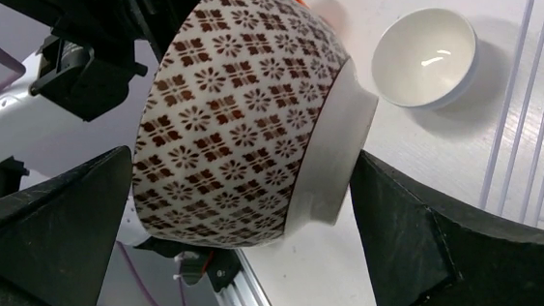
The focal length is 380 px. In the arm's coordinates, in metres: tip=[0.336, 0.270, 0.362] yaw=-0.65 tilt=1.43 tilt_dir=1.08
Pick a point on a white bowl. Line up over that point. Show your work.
White bowl: pixel (423, 57)
Spot straight below the gripper: (516, 246)
Offset right in the image ≈ -0.030 m
Offset up in the image ≈ 0.217 m
Image right, in the arm's axes = (cos(yaw), sin(yaw)) = (cos(-0.65), sin(-0.65)) = (0.796, -0.605)
Image up, in the arm's axes = (-sin(yaw), cos(yaw)) = (0.605, 0.796)
Move = offset right · image right + offset up · image up = -0.030 · (0.796, -0.605) + 0.217 · (0.605, 0.796) = (0.107, 0.191) m
Target = tip + move = (0.336, 0.270) + (0.107, 0.191) = (0.443, 0.461) m
Length of the move = √(0.107² + 0.191²) = 0.219 m
Lined up before moving (within 0.02 m)? 0.219 ≥ 0.02, so no
